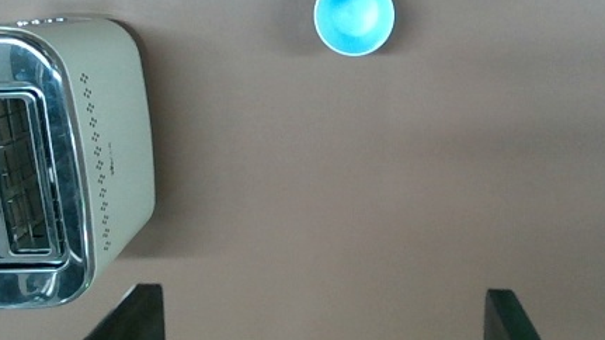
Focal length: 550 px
1. You're looking through the wrist camera. How would you move to aim straight at the toaster, in cm? Round it.
Left by 24 cm, up by 5 cm
2. Along the direction of approach, how far does the toaster lie ahead of the tips, in cm? Round it.
28 cm
